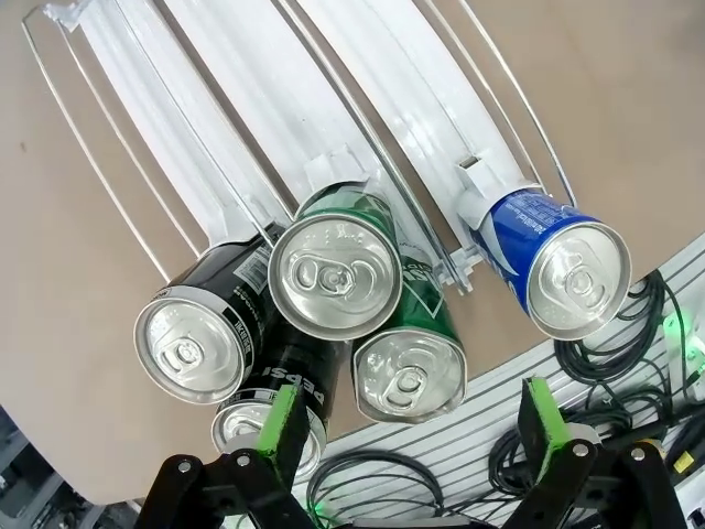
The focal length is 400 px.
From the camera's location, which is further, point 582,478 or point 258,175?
point 258,175

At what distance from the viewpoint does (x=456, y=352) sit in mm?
155

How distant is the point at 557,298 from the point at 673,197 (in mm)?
236

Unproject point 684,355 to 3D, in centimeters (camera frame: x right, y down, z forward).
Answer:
(45.7, 11.8, 40.1)

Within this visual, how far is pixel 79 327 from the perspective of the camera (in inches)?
13.33

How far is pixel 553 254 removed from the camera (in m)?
0.142

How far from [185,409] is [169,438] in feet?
0.190

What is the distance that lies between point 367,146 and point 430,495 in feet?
1.852

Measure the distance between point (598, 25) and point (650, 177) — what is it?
0.129 meters

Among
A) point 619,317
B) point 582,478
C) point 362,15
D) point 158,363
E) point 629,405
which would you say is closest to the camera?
point 582,478

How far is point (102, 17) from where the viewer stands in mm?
234

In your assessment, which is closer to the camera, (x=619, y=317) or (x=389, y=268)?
(x=389, y=268)

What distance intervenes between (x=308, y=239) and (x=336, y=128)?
0.458ft

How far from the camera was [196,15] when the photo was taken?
0.234 meters

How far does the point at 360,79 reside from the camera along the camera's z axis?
0.805 ft

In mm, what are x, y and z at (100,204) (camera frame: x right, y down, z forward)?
(-216, -56, 294)

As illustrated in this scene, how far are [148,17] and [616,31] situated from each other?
0.362 metres

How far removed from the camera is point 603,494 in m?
0.083

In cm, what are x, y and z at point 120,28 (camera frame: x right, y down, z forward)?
(-18.3, -19.1, 23.8)

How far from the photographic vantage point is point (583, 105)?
0.803 ft

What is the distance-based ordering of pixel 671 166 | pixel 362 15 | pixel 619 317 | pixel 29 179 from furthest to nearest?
pixel 619 317 > pixel 29 179 > pixel 671 166 > pixel 362 15

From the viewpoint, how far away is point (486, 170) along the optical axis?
0.222 m

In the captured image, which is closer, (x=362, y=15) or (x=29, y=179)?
(x=362, y=15)
